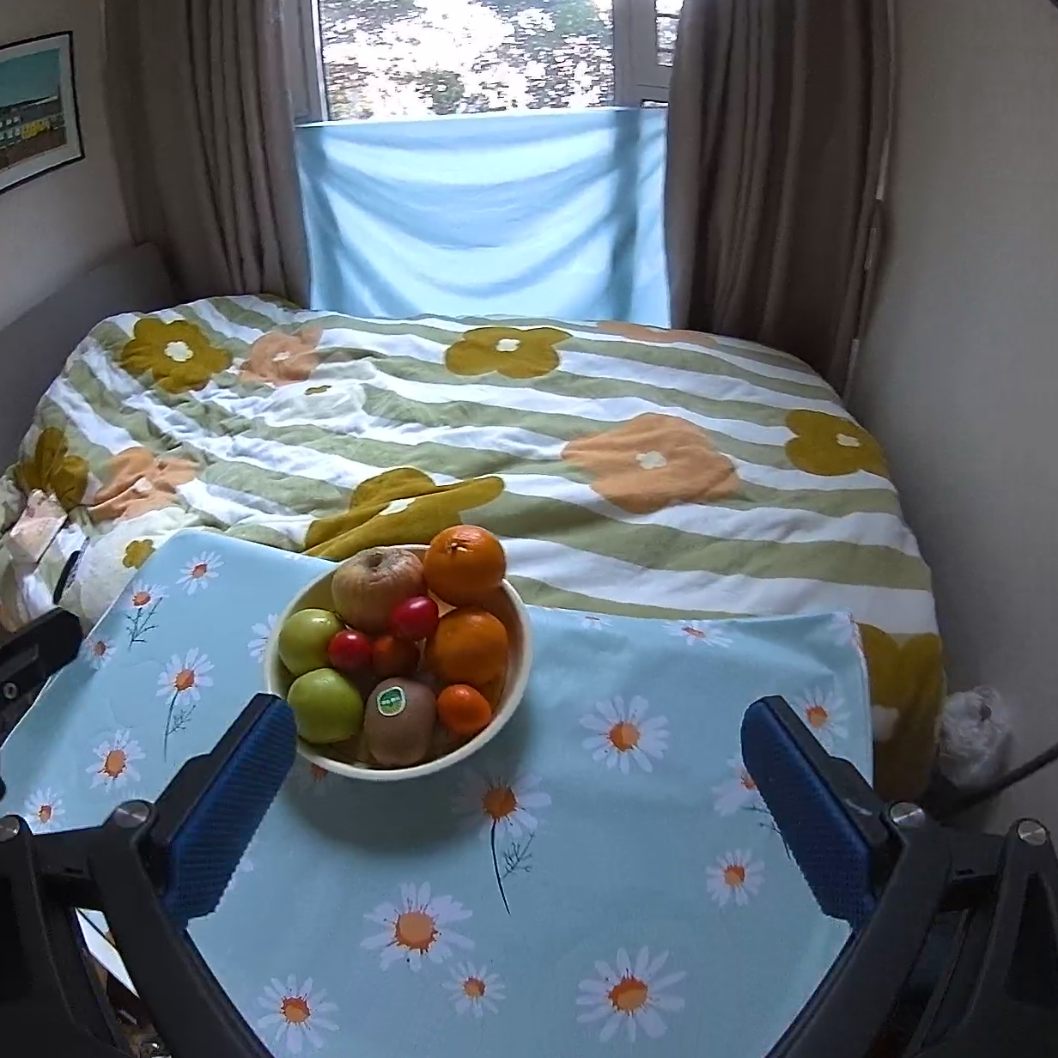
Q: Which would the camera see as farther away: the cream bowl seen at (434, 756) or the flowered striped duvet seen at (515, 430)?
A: flowered striped duvet
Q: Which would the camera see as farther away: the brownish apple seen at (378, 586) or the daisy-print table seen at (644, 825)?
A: brownish apple
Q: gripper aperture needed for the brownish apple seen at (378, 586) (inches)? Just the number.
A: 2.8
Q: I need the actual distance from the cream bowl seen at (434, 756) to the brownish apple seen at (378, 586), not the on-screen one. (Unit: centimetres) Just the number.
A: 12.2
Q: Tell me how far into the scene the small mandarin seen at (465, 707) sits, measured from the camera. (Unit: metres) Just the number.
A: 0.326
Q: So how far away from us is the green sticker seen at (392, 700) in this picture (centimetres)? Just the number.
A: 32.4
